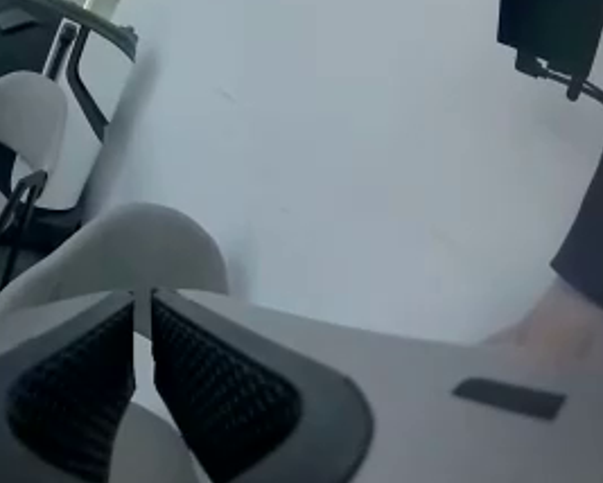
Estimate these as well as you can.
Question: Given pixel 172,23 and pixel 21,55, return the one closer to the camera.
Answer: It looks like pixel 21,55 is nearer.

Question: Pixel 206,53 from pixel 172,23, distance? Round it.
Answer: Approximately 44 centimetres.

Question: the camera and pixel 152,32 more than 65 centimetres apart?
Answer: Yes.

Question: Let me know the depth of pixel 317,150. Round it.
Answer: I'd say 73 centimetres.

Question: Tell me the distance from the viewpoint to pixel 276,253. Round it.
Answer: Depth: 75 centimetres.

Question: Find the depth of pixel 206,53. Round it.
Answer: The depth is 103 centimetres.

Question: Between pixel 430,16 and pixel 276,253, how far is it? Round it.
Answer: roughly 55 centimetres

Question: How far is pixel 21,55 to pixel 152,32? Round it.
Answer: 78 centimetres or so.

